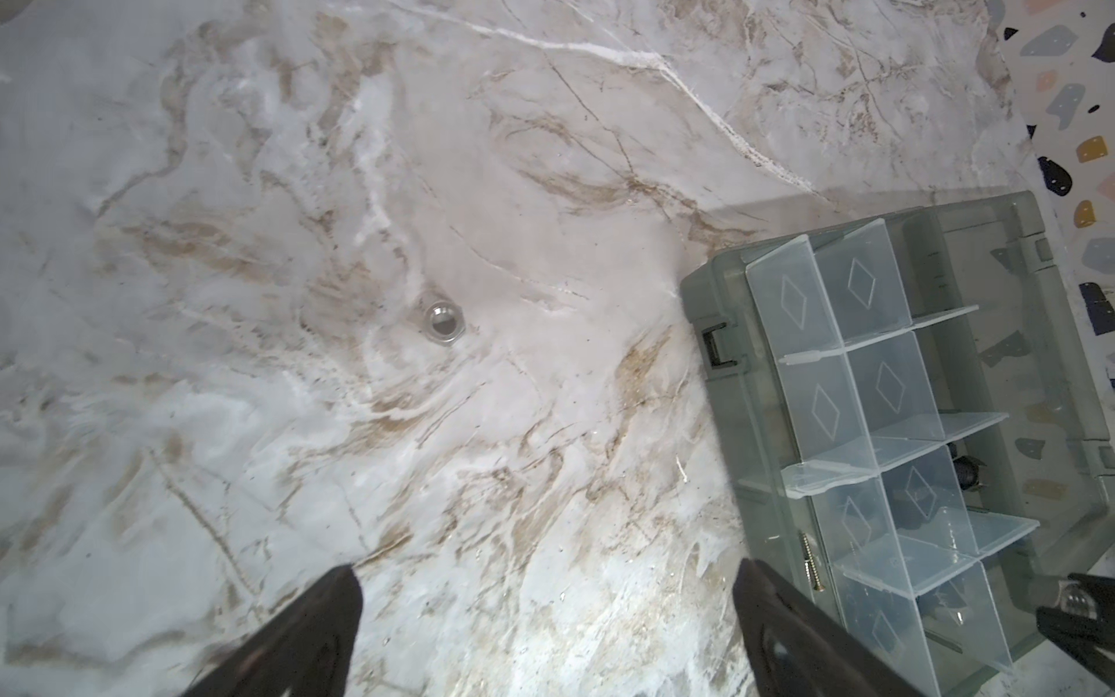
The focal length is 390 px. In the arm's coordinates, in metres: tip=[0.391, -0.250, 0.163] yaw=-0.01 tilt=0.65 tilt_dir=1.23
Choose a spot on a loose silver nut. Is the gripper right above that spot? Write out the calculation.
Loose silver nut: at (443, 324)
Where the gripper would land: (487, 494)
Gap right in the image ≈ -0.029 m
Gap up in the image ≈ 0.097 m
Image right, in the arm's axes = (cos(yaw), sin(yaw)) = (cos(-0.01), sin(-0.01)) = (1.000, -0.010)
Image up, in the arm's axes = (-sin(yaw), cos(yaw)) = (0.010, 1.000)
Move = gap right · image right + gap up · image up = -0.029 · (1.000, -0.010) + 0.097 · (0.010, 1.000) = (-0.028, 0.097) m
New position = tip + move = (0.391, -0.250) + (-0.028, 0.097) = (0.363, -0.153) m
Distance to move = √((-0.028)² + 0.097²) = 0.101 m
Lined up (within 0.02 m)? 0.101 ≥ 0.02, so no
